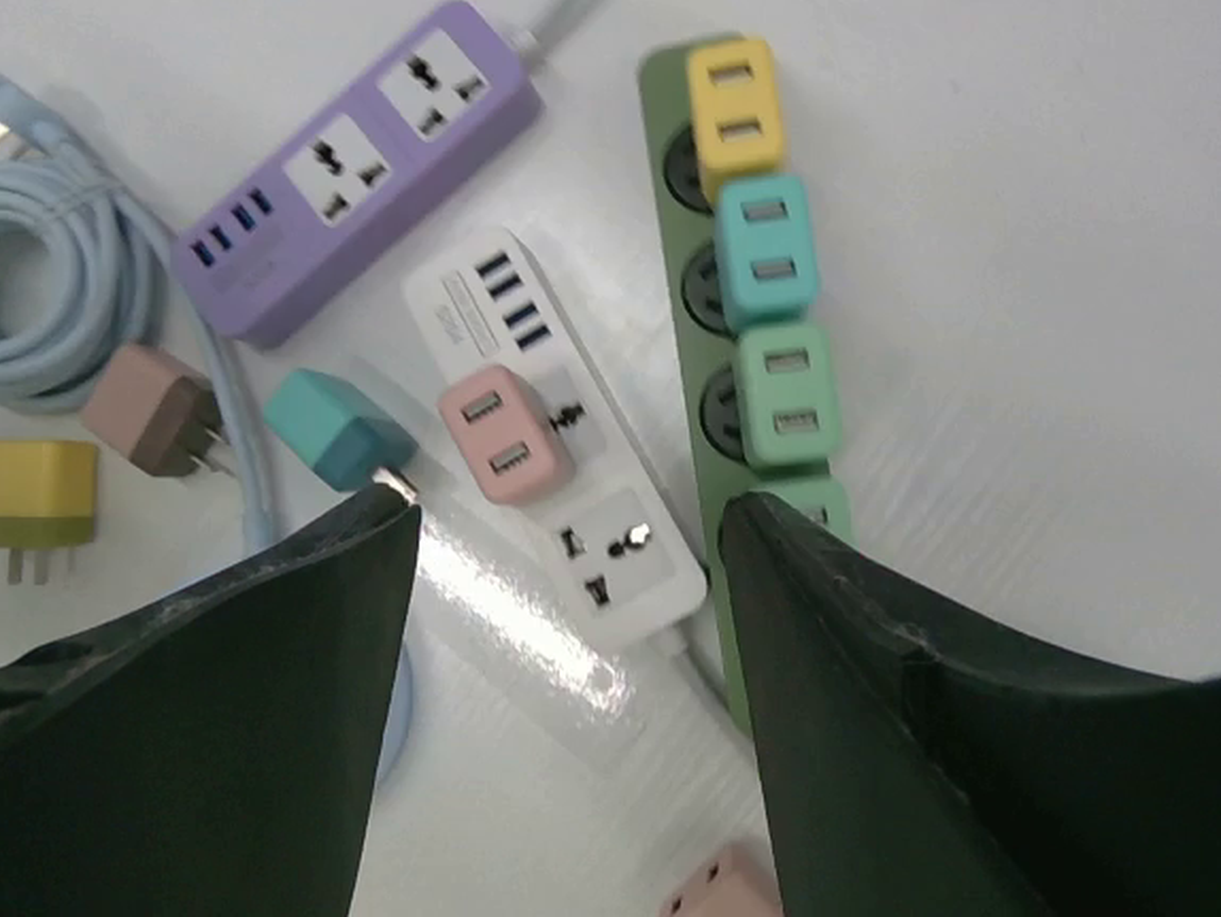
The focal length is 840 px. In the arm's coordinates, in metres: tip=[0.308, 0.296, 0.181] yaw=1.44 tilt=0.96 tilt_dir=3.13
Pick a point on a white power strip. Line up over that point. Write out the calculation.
White power strip: at (613, 549)
Spot straight below the gripper: (644, 485)
Error right in the picture ≈ -0.010 m
Error up in the picture ≈ -0.023 m
Picture right, in the arm's axes = (cos(yaw), sin(yaw)) = (cos(1.44), sin(1.44)) = (0.130, 0.991)
Picture up, in the arm's axes = (-sin(yaw), cos(yaw)) = (-0.991, 0.130)
Move = error right × picture right + error up × picture up = -0.010 × (0.130, 0.991) + (-0.023) × (-0.991, 0.130) = (0.021, -0.013) m
Target = tip + move = (0.308, 0.296) + (0.021, -0.013) = (0.329, 0.283) m
Distance to move = √(0.021² + (-0.013)²) = 0.025 m
Lined up to begin with (within 0.02 m)? 0.025 ≥ 0.02, so no
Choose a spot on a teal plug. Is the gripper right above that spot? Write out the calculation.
Teal plug: at (320, 415)
Spot straight below the gripper: (644, 485)
Error right in the picture ≈ -0.116 m
Error up in the picture ≈ 0.024 m
Picture right, in the arm's axes = (cos(yaw), sin(yaw)) = (cos(1.44), sin(1.44)) = (0.130, 0.991)
Picture up, in the arm's axes = (-sin(yaw), cos(yaw)) = (-0.991, 0.130)
Move = error right × picture right + error up × picture up = -0.116 × (0.130, 0.991) + 0.024 × (-0.991, 0.130) = (-0.039, -0.112) m
Target = tip + move = (0.308, 0.296) + (-0.039, -0.112) = (0.269, 0.184) m
Distance to move = √((-0.039)² + (-0.112)²) = 0.119 m
Lined up (within 0.02 m)? 0.119 ≥ 0.02, so no
